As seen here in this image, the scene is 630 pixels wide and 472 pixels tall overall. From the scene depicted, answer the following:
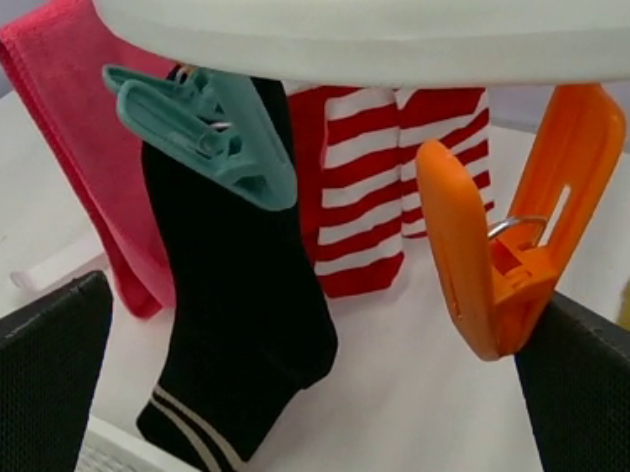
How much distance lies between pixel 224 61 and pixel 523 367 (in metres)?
0.09

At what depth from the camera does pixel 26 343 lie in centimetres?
10.9

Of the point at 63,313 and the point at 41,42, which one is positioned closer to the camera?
the point at 63,313

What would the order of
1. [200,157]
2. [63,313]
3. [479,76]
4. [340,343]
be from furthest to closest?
[340,343]
[200,157]
[63,313]
[479,76]

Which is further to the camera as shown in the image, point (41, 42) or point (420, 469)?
point (420, 469)

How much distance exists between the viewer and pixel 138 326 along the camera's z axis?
21.10 inches

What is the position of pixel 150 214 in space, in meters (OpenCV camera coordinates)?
(-0.119, -0.016, 0.476)

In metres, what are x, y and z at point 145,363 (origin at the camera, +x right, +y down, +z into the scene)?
(-0.130, 0.098, 0.509)

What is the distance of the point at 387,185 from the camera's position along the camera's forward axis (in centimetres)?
45.0

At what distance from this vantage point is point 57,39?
0.37 meters

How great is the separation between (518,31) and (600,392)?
0.188 feet

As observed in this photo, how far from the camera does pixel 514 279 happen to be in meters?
0.12

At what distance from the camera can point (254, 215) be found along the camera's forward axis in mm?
309

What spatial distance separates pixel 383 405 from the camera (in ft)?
1.50

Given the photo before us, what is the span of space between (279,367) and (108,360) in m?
0.21

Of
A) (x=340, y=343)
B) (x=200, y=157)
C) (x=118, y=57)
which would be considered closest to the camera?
(x=200, y=157)

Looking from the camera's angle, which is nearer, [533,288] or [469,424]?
[533,288]

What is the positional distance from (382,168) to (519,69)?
1.122 ft

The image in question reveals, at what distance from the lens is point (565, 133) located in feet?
0.37

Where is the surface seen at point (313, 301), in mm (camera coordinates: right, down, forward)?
(-1, 34, 346)

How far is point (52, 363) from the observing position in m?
0.12

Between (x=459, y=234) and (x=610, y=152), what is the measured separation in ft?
0.09

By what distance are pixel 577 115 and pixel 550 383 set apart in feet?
0.17
